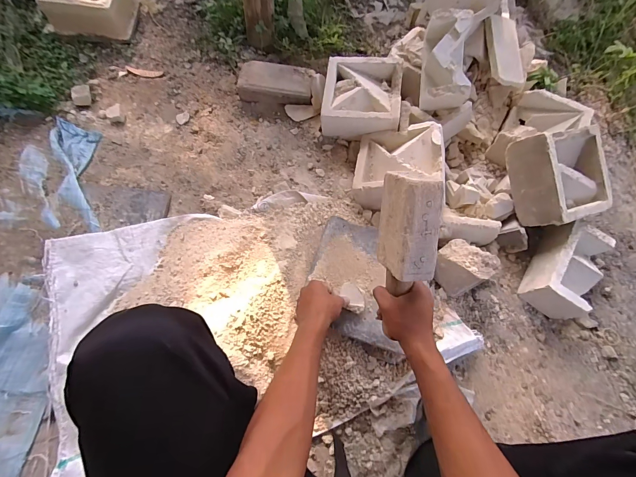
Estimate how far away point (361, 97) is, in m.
0.797
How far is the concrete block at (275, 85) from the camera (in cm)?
90.2
